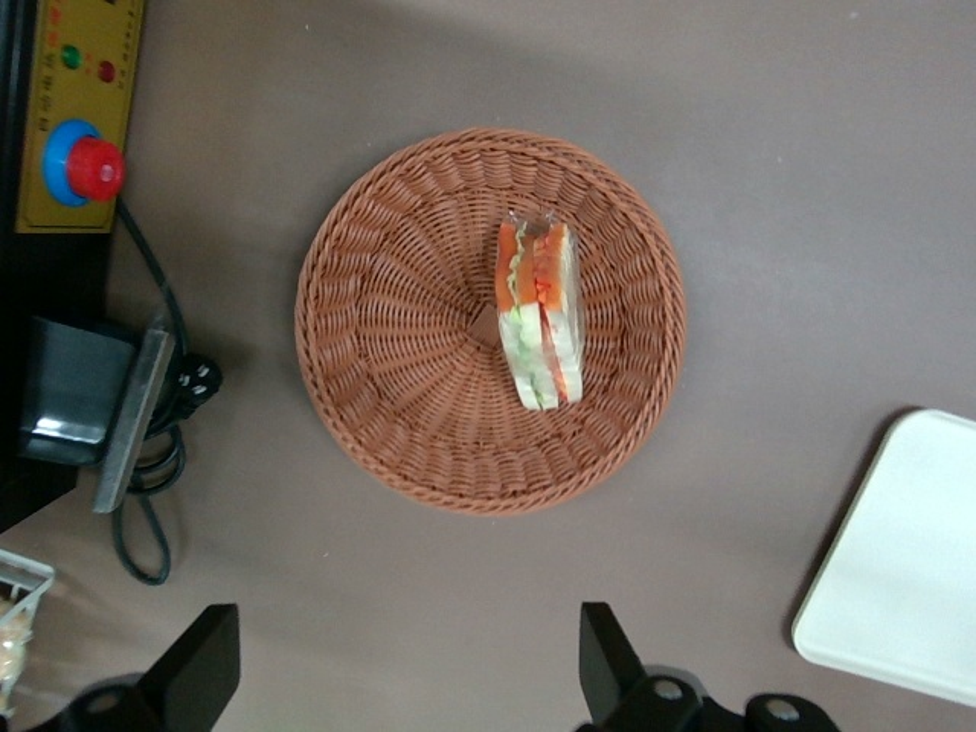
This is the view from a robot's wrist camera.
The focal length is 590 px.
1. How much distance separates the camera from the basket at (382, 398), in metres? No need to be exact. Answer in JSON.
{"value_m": 0.50}
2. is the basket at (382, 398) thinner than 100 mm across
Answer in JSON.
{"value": false}
